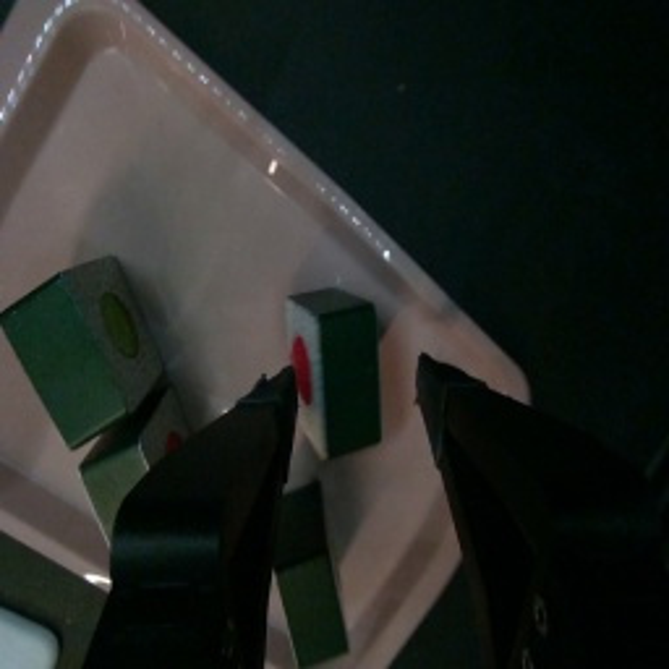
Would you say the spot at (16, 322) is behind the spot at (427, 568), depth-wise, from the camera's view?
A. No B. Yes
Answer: A. No
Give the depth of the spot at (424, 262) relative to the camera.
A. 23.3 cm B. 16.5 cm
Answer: B. 16.5 cm
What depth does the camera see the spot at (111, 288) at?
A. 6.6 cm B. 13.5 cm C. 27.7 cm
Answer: B. 13.5 cm
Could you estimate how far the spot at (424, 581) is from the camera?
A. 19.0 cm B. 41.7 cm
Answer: A. 19.0 cm
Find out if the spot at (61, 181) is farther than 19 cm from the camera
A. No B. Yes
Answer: A. No
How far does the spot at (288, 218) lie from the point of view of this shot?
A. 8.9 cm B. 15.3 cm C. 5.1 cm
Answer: B. 15.3 cm
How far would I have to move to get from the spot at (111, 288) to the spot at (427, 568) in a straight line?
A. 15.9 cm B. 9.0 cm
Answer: A. 15.9 cm
